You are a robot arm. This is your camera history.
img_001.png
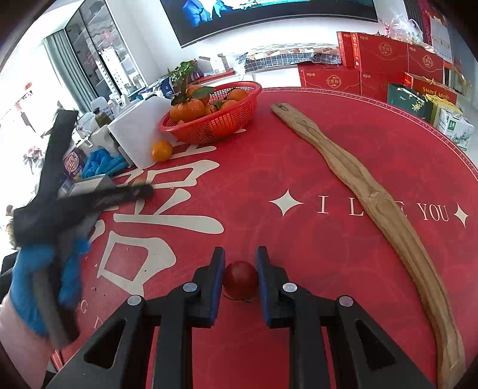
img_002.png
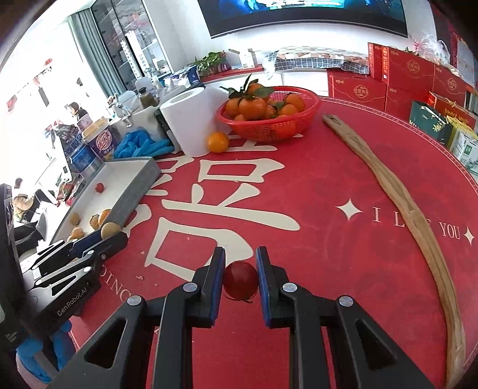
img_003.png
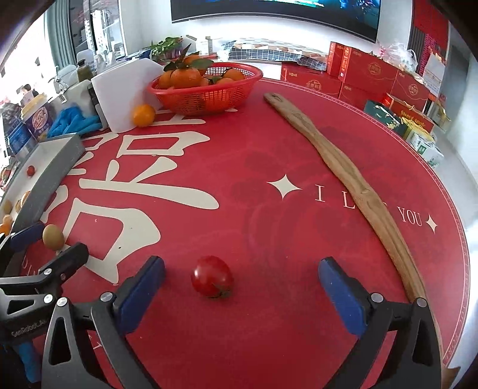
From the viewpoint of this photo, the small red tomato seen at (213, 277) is 93 millimeters away.
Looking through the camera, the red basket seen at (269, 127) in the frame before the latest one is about 226 millimeters away.
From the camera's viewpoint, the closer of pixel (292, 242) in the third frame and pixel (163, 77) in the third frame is pixel (292, 242) in the third frame.
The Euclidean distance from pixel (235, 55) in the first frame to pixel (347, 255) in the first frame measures 1889 millimeters.
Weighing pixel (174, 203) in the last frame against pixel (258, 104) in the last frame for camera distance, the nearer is pixel (174, 203) in the last frame.
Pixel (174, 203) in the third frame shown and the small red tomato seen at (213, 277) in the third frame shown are 74 millimeters apart.
